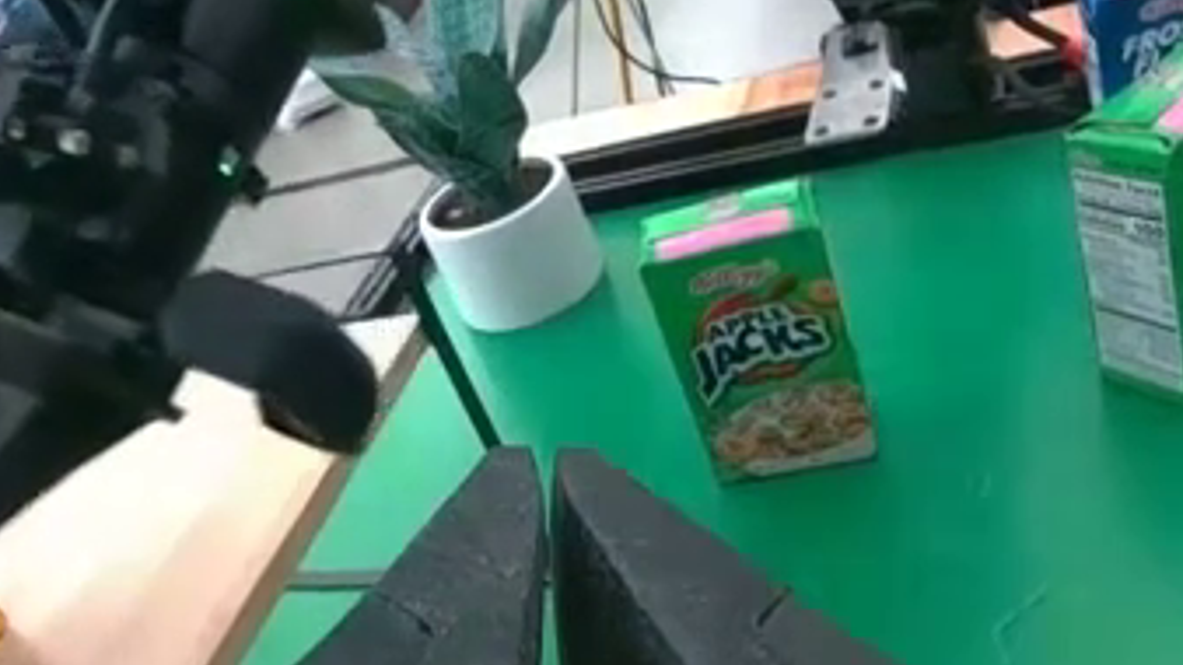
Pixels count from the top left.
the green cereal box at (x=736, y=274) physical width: 7.1 cm
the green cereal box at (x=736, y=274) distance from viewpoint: 45.7 cm
